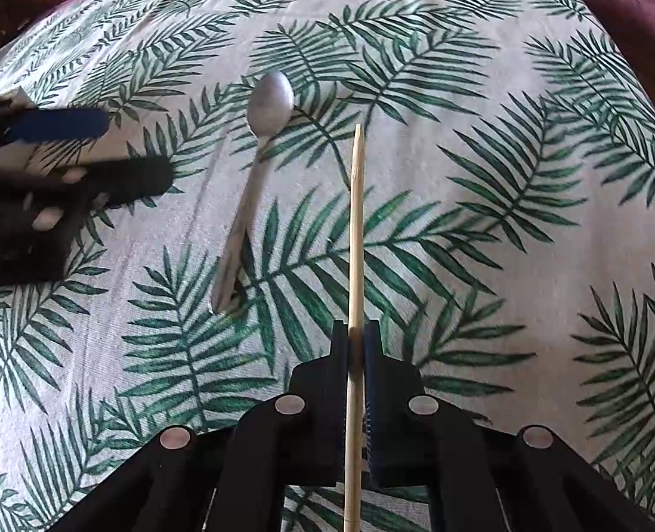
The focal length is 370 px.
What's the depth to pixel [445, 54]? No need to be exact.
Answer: around 21 cm
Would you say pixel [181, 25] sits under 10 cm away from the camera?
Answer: nope
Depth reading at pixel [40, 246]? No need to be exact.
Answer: around 8 cm
